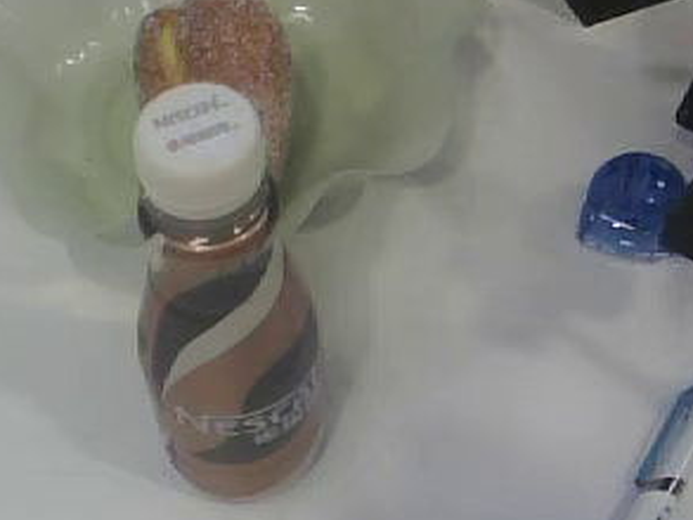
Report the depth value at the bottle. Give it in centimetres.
32.4 centimeters

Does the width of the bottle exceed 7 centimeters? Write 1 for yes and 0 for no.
0

